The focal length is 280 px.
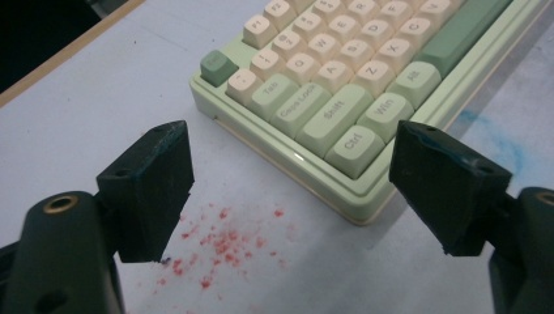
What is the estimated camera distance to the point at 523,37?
16.3 cm

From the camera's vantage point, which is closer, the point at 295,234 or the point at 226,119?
the point at 295,234

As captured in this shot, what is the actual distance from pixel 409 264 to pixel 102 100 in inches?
10.89

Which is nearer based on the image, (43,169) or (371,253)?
(371,253)

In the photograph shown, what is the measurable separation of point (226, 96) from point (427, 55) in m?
0.110

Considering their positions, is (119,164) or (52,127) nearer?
(119,164)

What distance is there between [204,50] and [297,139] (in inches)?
6.38

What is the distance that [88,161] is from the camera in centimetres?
21.8

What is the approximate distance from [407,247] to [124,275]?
14.7 cm

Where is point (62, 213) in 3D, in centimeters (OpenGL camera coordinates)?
(-5.0, -1.3, -6.6)

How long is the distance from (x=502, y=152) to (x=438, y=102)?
0.039 m

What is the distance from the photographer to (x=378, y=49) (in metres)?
0.155

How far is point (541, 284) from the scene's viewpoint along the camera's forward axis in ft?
0.169

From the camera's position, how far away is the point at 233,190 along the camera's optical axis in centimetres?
16.6

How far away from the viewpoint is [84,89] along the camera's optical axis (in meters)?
0.280

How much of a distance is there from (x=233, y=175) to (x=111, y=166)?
9.9cm

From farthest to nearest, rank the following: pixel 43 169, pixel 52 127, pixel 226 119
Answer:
pixel 52 127
pixel 43 169
pixel 226 119

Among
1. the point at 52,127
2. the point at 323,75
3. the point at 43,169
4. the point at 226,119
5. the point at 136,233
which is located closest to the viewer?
the point at 136,233

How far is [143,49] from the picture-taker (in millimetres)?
290

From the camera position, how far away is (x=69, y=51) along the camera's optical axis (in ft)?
1.216

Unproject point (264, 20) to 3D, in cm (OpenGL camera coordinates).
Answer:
(-0.7, 8.8, -18.2)

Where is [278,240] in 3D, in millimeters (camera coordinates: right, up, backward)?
(2, -42, -142)

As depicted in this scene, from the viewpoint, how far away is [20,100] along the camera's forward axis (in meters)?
0.306
